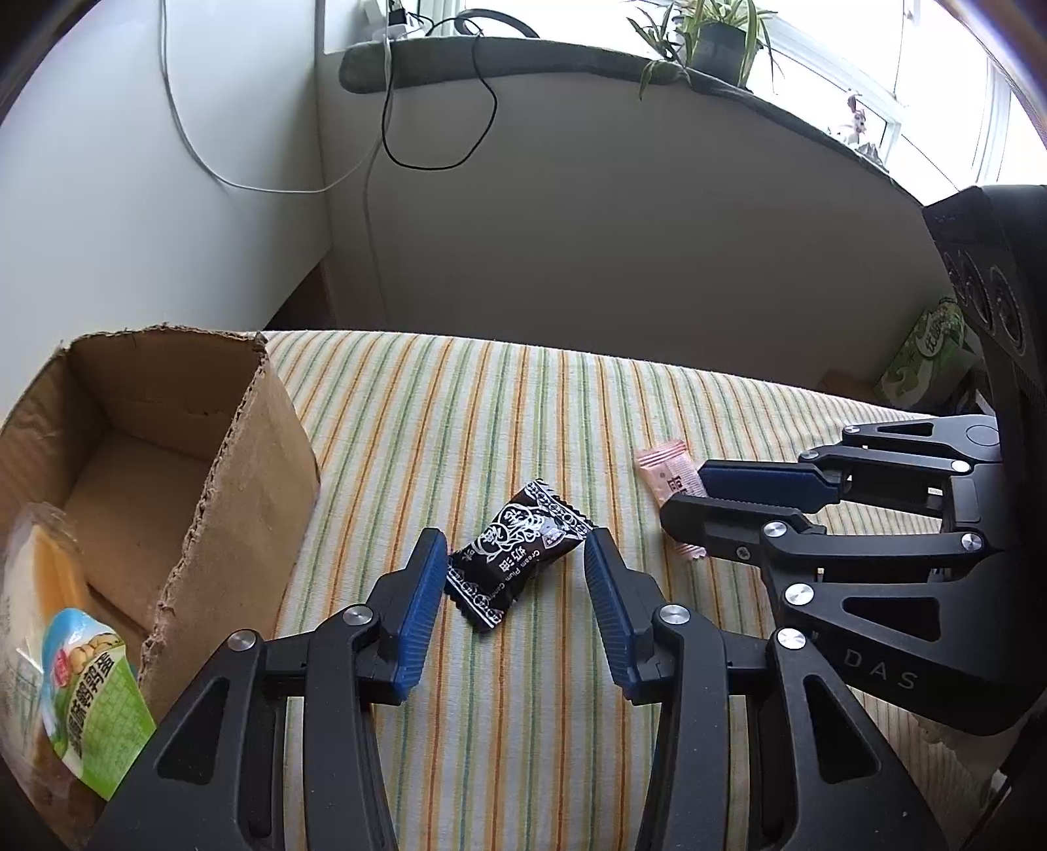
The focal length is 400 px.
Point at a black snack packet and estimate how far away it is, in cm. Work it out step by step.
Position in the image: (536, 527)
Edges: (457, 606), (564, 501)
Apparent span = sqrt((564 - 457)^2 + (606 - 501)^2) = 150 px
Physical span ≈ 4.8 cm
Depth = focal length * physical span / apparent span = 400 * 4.8 / 150 = 12.8 cm
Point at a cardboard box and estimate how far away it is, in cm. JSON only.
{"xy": [169, 441], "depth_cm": 13.2}
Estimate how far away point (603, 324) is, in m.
0.604
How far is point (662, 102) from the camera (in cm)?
34.6
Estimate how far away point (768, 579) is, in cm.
8.7
